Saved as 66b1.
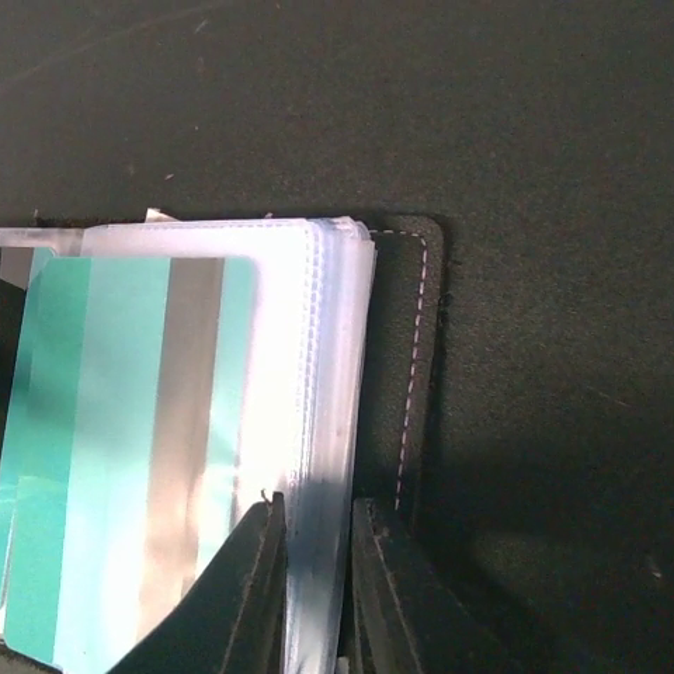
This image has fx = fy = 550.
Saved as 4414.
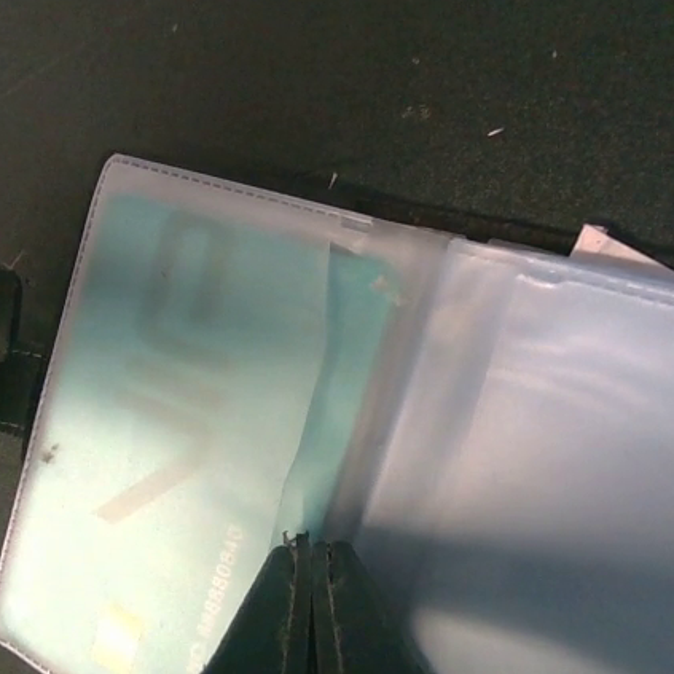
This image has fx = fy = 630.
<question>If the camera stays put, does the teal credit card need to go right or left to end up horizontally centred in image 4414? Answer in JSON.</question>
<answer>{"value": "right"}</answer>
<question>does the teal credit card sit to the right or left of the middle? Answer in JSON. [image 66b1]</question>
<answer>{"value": "left"}</answer>
